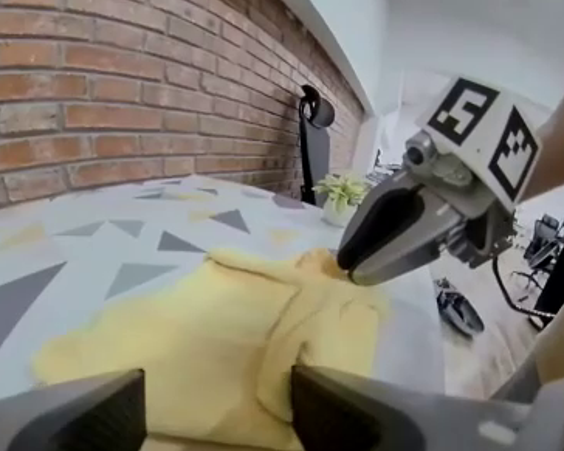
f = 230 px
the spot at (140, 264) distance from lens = 196 millimeters.
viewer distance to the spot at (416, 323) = 213 millimeters.
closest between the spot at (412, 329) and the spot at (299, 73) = The spot at (412, 329).
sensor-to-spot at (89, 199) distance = 337 millimeters.
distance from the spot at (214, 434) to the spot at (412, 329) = 196 millimeters.
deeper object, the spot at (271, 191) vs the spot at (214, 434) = The spot at (271, 191).
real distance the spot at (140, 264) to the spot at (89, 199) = 274 millimeters.
